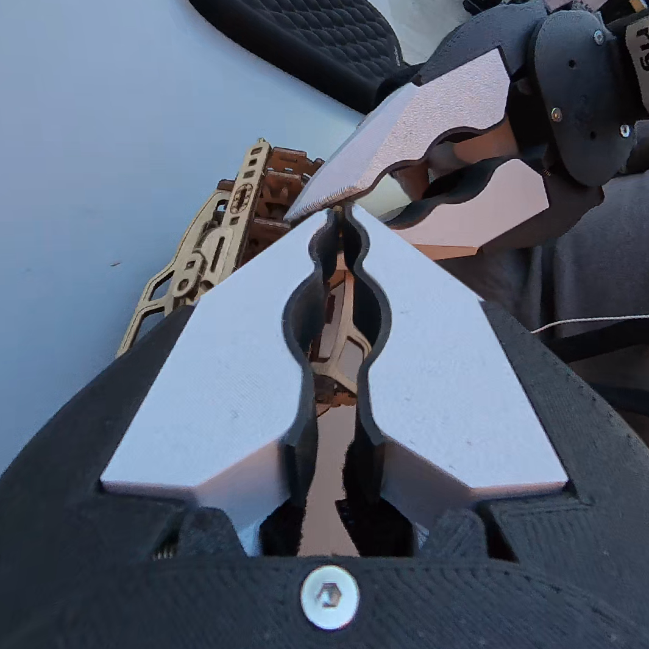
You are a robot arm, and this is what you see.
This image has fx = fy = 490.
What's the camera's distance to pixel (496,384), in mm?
The z-distance from the camera to pixel (496,384) is 80 mm.
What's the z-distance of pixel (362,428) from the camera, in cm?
The distance from the camera to pixel (362,428) is 7.6 cm.
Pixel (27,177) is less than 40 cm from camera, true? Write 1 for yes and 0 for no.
1
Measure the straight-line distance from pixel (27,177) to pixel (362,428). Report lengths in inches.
Measured in 3D, the distance from pixel (27,177) to pixel (362,428) is 7.0 in.
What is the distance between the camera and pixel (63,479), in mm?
From the viewpoint of this photo, pixel (63,479) is 71 mm away.
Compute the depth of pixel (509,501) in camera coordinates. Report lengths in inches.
The camera sees pixel (509,501) at a depth of 2.6 in.
